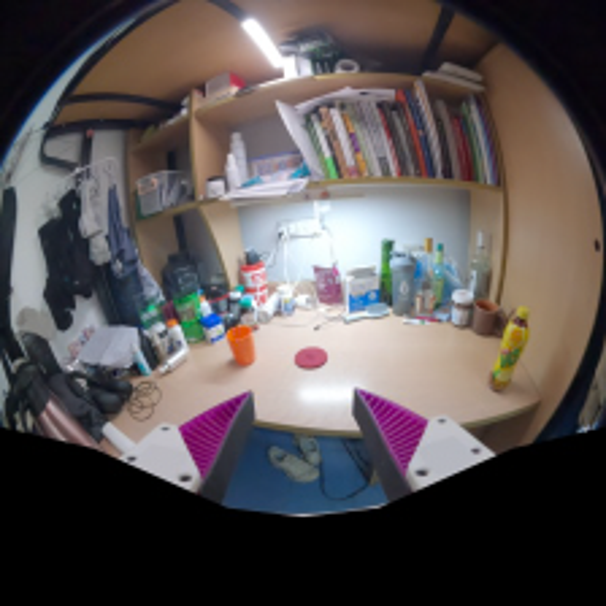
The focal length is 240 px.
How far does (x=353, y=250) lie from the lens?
1020 millimetres

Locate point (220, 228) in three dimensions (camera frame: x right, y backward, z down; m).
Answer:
(-0.317, -0.825, -0.276)

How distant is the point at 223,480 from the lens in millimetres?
75

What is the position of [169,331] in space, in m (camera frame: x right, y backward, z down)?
(-0.455, -0.697, 0.100)

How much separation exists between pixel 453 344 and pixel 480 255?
0.337 m

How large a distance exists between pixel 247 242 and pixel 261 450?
1117mm

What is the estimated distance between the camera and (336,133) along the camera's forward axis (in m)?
0.541

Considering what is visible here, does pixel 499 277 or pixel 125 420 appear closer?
pixel 125 420

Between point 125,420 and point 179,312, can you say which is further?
point 179,312

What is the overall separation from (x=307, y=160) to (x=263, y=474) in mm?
1357

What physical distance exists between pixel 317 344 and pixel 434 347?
350 mm

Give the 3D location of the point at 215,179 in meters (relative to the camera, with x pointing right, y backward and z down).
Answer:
(-0.292, -0.659, -0.398)

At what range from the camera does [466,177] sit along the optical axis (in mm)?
491

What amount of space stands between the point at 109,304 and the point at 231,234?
648 mm

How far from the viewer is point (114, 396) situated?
453mm

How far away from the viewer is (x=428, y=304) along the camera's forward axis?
0.744 metres

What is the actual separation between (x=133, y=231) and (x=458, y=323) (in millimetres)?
1339

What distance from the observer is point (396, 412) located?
10.8 centimetres

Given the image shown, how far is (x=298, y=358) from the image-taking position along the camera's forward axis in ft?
2.114

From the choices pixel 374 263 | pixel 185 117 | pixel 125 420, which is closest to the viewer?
pixel 125 420

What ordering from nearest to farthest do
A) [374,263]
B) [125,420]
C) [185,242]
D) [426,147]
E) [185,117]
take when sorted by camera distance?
[125,420] → [426,147] → [185,117] → [374,263] → [185,242]

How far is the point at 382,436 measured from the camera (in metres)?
0.091

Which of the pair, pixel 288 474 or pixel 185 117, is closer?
pixel 185 117
